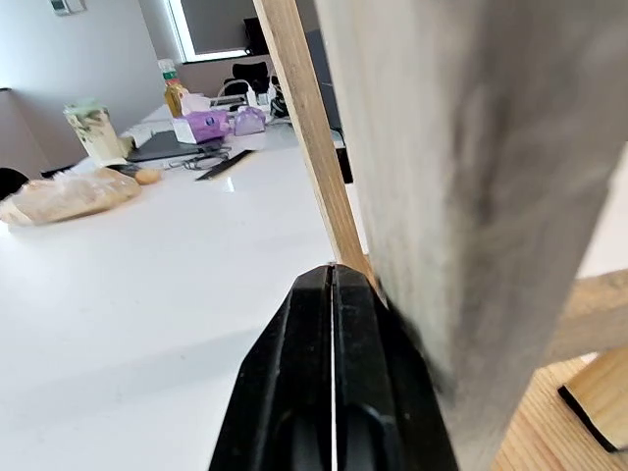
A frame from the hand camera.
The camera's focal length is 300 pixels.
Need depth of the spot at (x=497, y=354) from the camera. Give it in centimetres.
6.1
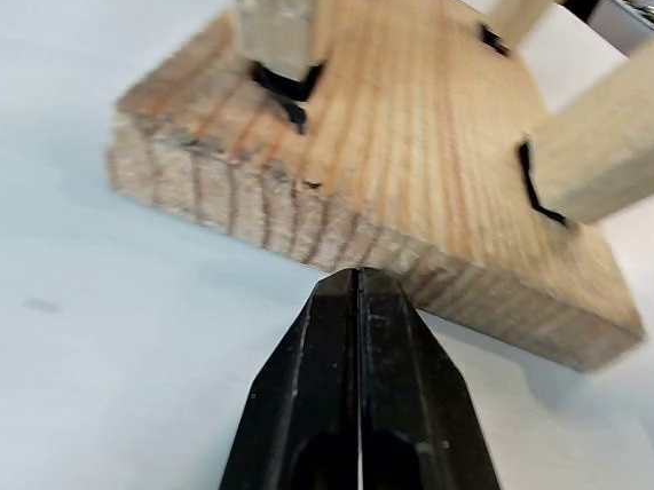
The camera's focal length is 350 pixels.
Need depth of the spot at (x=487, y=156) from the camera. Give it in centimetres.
12.2
